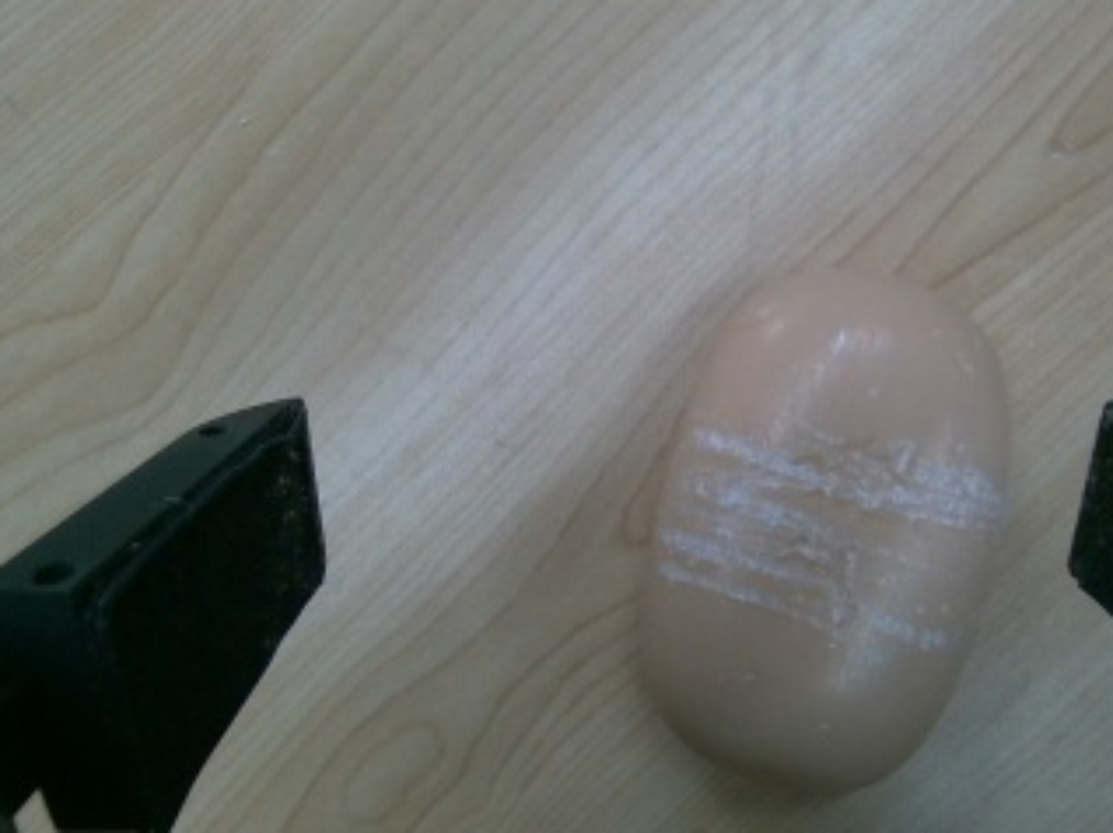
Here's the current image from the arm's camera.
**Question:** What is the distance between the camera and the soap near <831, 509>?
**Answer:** 12.7 centimeters

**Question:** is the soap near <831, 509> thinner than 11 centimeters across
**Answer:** yep

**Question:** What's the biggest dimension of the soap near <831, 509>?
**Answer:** 9.0 centimeters

